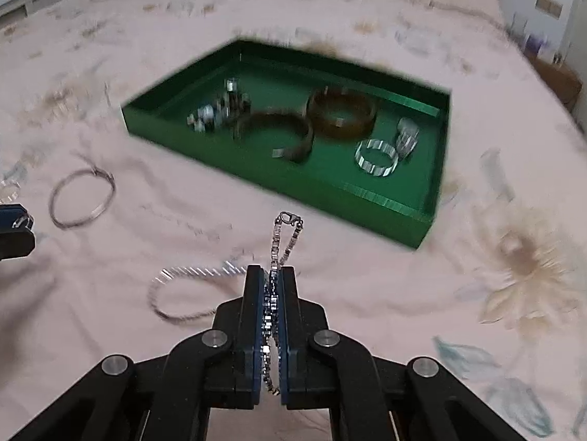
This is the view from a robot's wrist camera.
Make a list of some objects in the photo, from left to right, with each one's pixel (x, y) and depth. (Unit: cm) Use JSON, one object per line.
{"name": "silver ring bracelet", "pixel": [228, 268], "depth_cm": 20.5}
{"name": "dark cuff bracelet", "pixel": [291, 120], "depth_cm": 31.3}
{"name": "brown bangle", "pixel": [319, 105], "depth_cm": 33.3}
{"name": "thin silver bangle", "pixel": [384, 146], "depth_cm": 29.5}
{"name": "green tray", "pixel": [401, 206], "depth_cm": 20.4}

